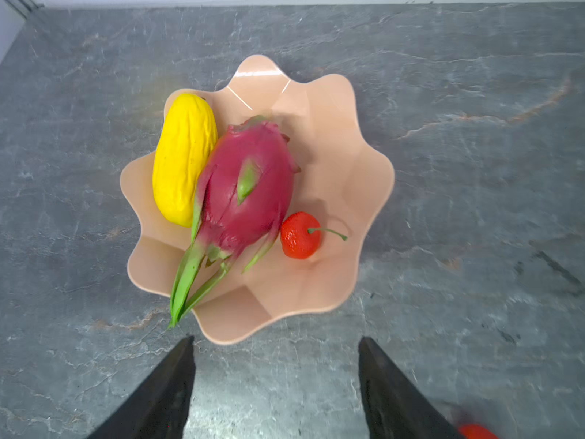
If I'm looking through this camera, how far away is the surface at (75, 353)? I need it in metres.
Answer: 0.270
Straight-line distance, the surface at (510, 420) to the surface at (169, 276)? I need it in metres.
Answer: 0.300
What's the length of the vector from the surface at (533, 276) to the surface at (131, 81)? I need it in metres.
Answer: 0.545
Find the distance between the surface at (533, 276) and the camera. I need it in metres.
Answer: 0.231
